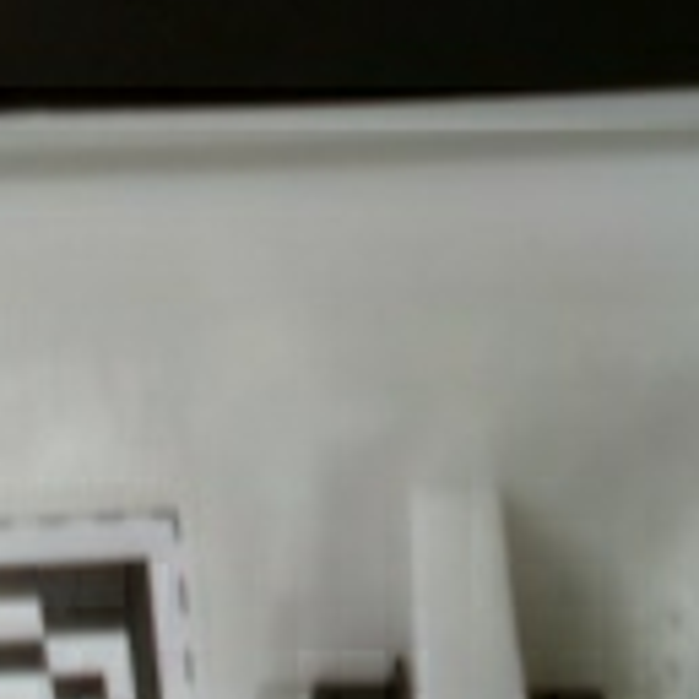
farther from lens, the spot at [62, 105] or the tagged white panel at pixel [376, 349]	spot at [62, 105]
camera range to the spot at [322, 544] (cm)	7.6
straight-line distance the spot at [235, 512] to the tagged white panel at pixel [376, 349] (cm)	1.5
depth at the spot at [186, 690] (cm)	8.1
